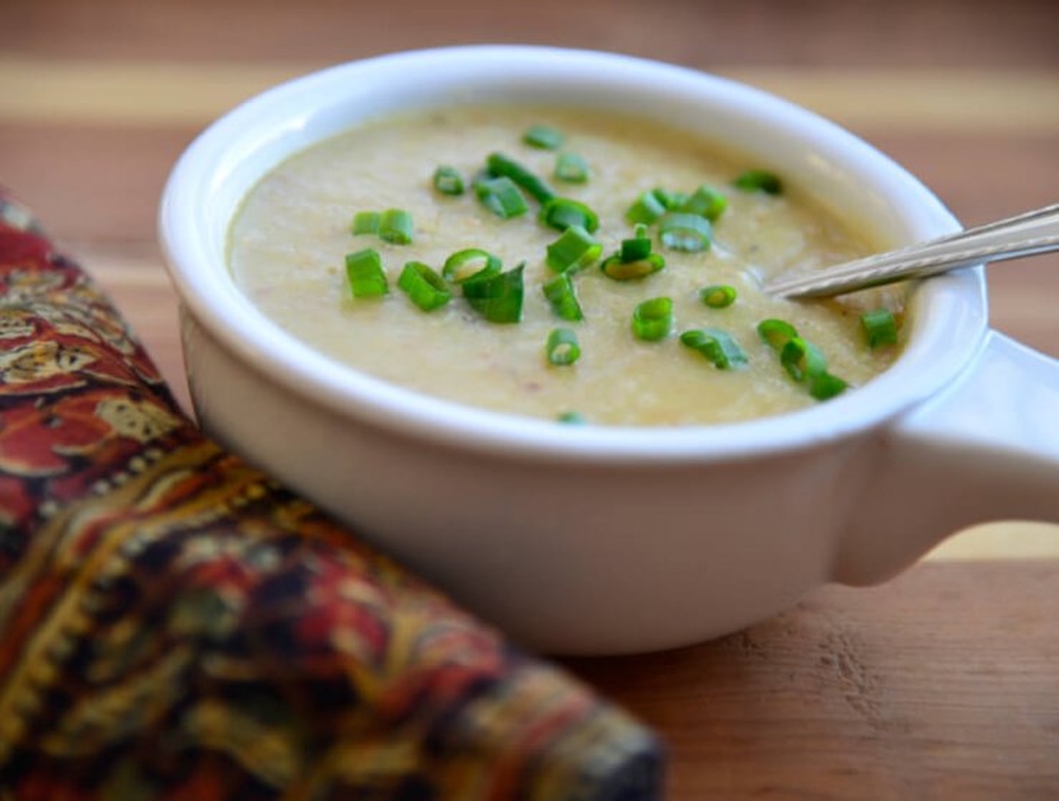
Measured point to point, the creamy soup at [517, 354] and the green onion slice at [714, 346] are 29 millimetres apart.
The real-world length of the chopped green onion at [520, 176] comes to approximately 13 millimetres.
